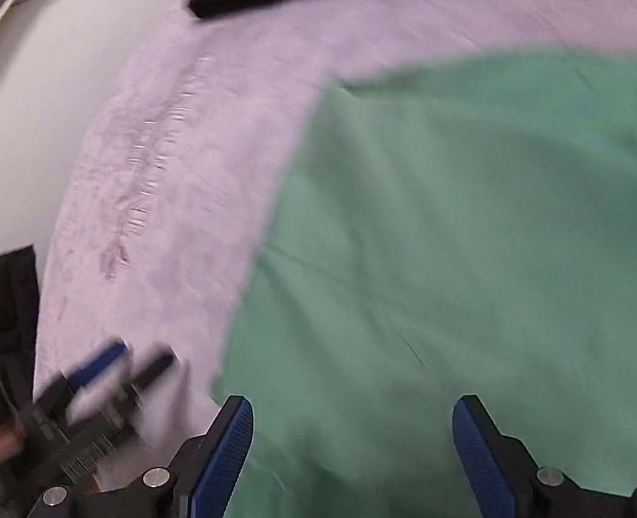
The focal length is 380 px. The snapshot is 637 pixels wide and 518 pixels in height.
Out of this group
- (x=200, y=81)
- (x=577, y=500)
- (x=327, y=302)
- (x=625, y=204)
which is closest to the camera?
(x=577, y=500)

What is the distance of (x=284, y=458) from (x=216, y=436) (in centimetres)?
10.9

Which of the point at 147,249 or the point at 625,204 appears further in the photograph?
the point at 147,249

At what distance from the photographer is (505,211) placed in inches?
5.79

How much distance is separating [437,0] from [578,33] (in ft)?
0.334

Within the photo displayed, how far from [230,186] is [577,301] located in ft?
0.745

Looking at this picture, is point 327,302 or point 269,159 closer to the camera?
point 327,302

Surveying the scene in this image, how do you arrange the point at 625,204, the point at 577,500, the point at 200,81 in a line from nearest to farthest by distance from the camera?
the point at 577,500 → the point at 625,204 → the point at 200,81

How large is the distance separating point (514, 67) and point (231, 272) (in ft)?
0.702

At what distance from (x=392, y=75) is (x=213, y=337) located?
204 millimetres

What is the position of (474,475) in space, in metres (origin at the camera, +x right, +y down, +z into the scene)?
(0.042, 0.059, 0.084)

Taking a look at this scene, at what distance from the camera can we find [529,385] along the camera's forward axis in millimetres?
130

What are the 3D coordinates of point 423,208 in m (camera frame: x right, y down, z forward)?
(0.048, -0.024, 0.168)

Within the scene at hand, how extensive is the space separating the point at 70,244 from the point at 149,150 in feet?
0.560

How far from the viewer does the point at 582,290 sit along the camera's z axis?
12.4 centimetres

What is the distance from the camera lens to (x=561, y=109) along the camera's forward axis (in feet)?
0.470

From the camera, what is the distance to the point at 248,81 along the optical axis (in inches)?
11.27

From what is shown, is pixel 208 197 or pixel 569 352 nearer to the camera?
pixel 569 352

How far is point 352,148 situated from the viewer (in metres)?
0.202

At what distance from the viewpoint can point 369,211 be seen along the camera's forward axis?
0.603 ft

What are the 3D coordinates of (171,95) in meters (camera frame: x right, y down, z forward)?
(-0.153, -0.170, 0.340)

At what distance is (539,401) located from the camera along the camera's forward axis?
12.6 cm

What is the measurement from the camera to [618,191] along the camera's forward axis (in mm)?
120
